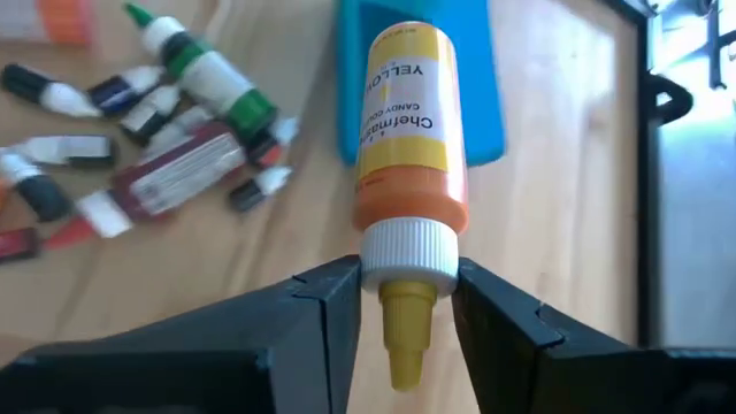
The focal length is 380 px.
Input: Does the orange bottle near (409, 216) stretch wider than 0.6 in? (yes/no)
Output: Yes.
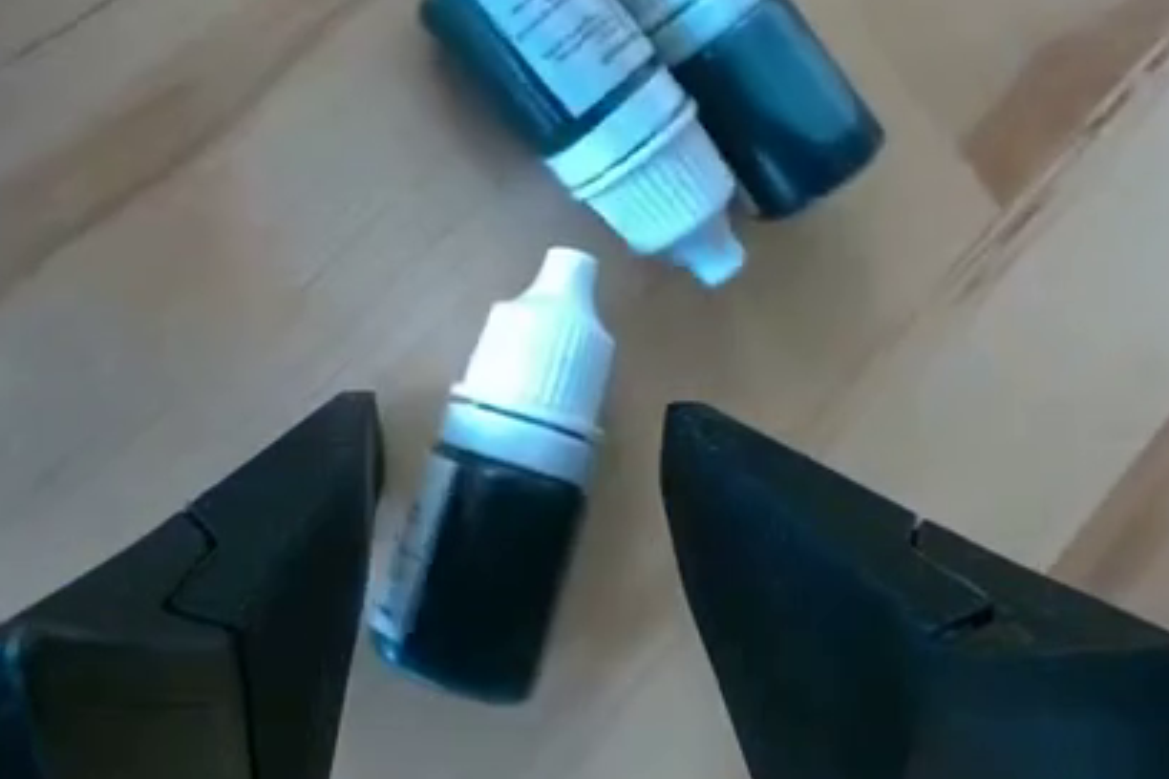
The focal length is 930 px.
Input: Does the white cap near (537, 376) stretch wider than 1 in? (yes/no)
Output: No.
